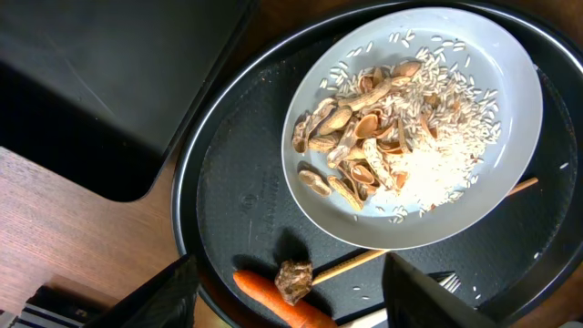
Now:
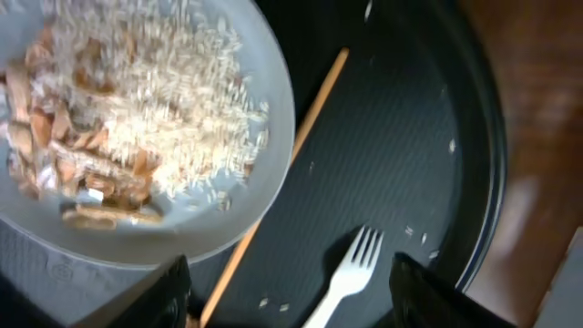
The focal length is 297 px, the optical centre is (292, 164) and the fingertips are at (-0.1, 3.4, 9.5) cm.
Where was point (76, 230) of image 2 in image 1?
[300, 183]
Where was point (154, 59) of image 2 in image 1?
[458, 127]
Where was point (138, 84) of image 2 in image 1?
[445, 137]
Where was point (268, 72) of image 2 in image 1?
[491, 163]
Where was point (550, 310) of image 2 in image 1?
out of view
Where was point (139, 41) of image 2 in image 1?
[457, 111]
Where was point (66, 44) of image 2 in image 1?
[420, 86]
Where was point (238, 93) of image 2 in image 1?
[469, 165]
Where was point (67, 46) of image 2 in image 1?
[420, 88]
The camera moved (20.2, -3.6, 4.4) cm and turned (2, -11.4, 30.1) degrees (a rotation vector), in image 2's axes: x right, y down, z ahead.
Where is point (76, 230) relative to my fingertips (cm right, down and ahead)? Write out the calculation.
Match in image 1: (300, 183)
Lens distortion: small
Without the rotation = (300, 183) rotated by (-2, 11.4, -30.1) degrees = (369, 171)
Shift in x = 369 - 76 = 293 px
Pixels from centre = 369 - 292 = 77 px
Depth = (focal length * move right - pixels from centre * move ahead) / shift = (297 * 20.2 - 77 * 4.4) / 293 = (5999.4 - 338.8) / 293 = 5660.6 / 293 = 19.3 cm
Right of the camera ≈ -14.3 cm
Down from the camera ≈ 4.4 cm
From the fingertips = (right, down, depth) - fingertips = (-14.3, 4.4, 19.3) - (-0.1, 3.4, 9.5) = (-14.2, 1.0, 9.8) cm
Is that point where the fingertips would close? no
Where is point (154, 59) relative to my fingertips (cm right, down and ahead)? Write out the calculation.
Match in image 1: (458, 127)
Lens distortion: small
Without the rotation = (458, 127) rotated by (-2, 11.4, -30.1) degrees = (495, 29)
Shift in x = 495 - 154 = 341 px
Pixels from centre = 495 - 292 = 203 px
Depth = (focal length * move right - pixels from centre * move ahead) / shift = (297 * 20.2 - 203 * 4.4) / 341 = (5999.4 - 893.2) / 341 = 5106.2 / 341 = 15.0 cm
Right of the camera = (x - centre x) * depth / focal length = (154 - 292) * 15.0 / 297 = -7.0 cm
Down from the camera = (y - centre y) * depth / focal length = (59 - 164) * 15.0 / 297 = -5.3 cm
From the fingertips = (right, down, depth) - fingertips = (-7.0, -5.3, 15.0) - (-0.1, 3.4, 9.5) = (-6.9, -8.7, 5.5) cm
Is that point where the fingertips would close? no
